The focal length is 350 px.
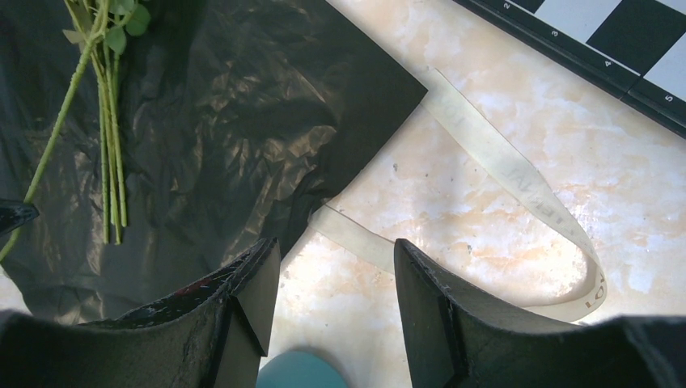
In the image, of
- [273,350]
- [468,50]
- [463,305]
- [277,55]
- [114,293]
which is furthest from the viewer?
[114,293]

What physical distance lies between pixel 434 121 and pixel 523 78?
67 mm

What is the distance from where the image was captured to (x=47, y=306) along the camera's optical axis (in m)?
0.450

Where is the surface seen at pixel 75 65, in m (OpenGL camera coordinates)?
(-0.335, 0.163, -0.432)

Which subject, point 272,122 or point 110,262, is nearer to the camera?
point 272,122

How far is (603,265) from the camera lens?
8.99 inches

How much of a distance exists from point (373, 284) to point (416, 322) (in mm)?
190

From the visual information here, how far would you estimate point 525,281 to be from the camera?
24.7 cm

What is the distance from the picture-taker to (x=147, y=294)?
40.1 cm

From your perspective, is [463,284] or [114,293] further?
[114,293]

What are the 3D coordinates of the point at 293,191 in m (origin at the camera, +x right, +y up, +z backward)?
(-0.045, 0.005, -0.313)

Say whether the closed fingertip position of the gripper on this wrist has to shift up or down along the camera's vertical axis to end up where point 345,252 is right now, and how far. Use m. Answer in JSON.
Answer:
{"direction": "down", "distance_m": 0.028}

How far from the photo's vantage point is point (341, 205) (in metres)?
0.300

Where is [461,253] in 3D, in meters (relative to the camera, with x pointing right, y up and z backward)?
(0.089, -0.043, -0.264)

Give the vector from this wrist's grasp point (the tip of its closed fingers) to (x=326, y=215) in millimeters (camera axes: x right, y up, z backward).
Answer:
(-11, 4, -157)

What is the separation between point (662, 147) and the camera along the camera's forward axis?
0.699 feet

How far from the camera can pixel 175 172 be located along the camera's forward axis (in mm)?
370

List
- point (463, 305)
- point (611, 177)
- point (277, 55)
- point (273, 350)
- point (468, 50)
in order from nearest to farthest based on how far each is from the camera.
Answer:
point (463, 305) < point (611, 177) < point (468, 50) < point (277, 55) < point (273, 350)

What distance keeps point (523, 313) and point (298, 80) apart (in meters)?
0.271

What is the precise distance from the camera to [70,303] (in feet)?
1.454

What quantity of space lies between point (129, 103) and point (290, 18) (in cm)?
22.4

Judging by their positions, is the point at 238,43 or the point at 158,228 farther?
the point at 158,228

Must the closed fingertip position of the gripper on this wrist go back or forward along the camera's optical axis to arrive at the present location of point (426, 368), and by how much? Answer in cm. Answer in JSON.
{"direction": "back", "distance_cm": 5.6}

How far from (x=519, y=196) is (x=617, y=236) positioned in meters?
0.063

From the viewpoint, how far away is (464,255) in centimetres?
26.3

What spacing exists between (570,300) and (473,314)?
216 millimetres

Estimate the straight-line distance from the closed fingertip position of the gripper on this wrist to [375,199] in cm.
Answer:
14.3
